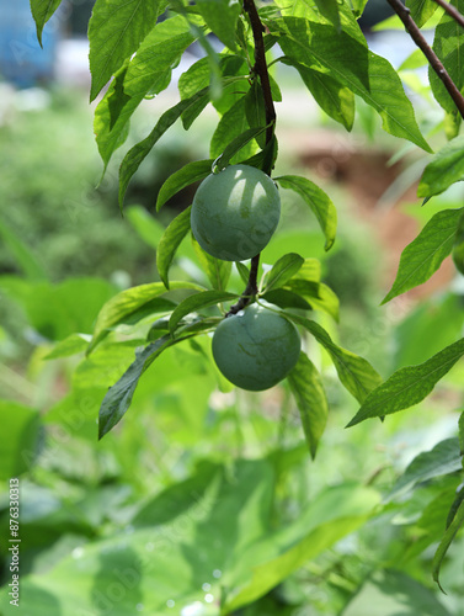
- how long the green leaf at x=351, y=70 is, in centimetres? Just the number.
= 9.1
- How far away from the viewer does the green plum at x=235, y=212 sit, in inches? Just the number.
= 18.6
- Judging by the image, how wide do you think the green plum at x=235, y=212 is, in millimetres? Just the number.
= 44
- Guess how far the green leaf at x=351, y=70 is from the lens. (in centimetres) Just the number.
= 48.6
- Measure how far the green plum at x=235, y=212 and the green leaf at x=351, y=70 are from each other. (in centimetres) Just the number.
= 8.6
